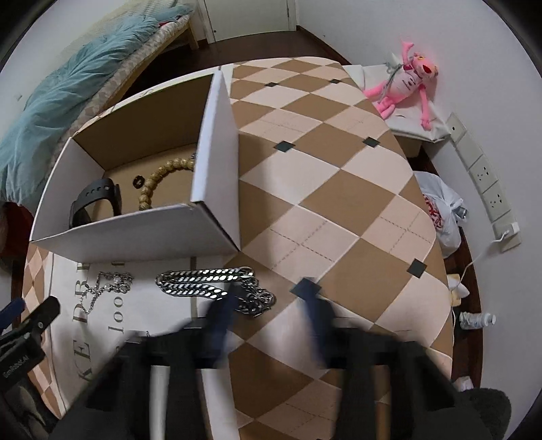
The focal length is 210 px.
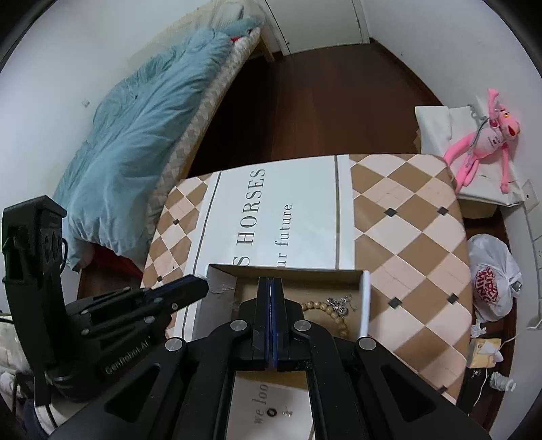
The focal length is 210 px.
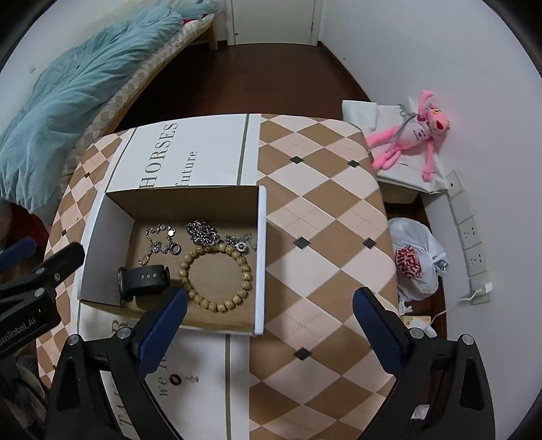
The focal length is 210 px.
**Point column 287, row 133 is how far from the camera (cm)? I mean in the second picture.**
105.1 cm

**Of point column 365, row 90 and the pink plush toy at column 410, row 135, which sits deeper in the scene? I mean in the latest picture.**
Point column 365, row 90

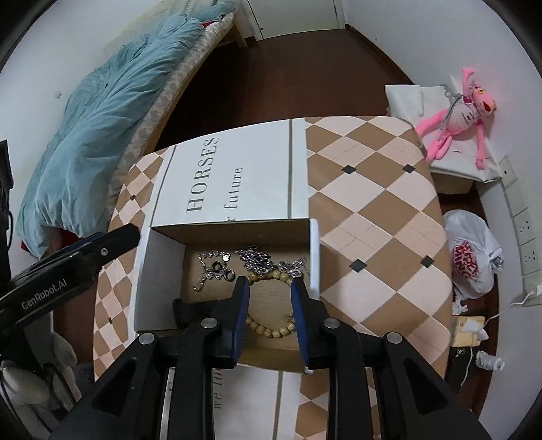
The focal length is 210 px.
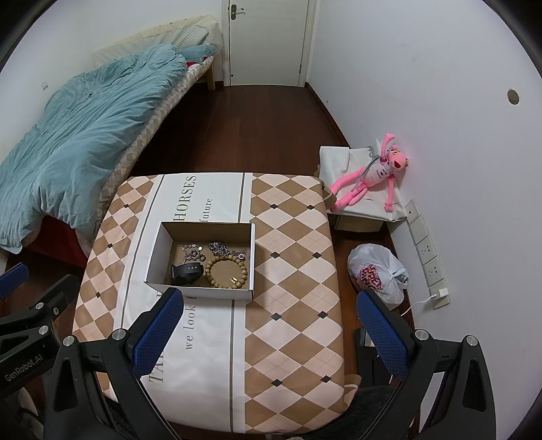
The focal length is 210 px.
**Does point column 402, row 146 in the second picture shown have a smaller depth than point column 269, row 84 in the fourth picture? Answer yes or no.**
Yes

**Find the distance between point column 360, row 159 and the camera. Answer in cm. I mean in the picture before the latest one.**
24.3 cm

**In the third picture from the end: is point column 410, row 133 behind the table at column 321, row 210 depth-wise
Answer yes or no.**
Yes

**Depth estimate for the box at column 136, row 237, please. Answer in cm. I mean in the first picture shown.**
10.0 cm

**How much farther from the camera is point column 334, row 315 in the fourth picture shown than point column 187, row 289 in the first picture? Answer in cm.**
5.9 cm

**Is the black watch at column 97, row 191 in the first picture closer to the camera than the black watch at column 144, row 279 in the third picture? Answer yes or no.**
Yes

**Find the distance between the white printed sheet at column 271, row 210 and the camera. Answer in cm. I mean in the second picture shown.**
32.3 cm

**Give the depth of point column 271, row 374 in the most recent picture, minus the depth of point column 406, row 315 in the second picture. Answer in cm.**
9.4 cm

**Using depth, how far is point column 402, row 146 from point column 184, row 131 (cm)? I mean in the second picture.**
91.4 cm

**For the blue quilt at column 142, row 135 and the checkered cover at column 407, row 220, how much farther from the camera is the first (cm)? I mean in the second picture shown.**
20.2 cm

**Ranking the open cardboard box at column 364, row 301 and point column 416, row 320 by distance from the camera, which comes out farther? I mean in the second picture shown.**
Point column 416, row 320

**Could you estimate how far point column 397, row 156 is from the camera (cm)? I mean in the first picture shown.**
15.9 cm

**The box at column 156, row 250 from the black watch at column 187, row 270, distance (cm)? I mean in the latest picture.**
7.4 cm

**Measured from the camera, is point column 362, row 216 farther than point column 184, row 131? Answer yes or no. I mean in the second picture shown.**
No

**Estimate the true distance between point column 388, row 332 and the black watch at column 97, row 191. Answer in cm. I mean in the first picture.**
22.4 cm

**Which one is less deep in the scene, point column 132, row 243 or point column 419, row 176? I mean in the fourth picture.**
Point column 132, row 243

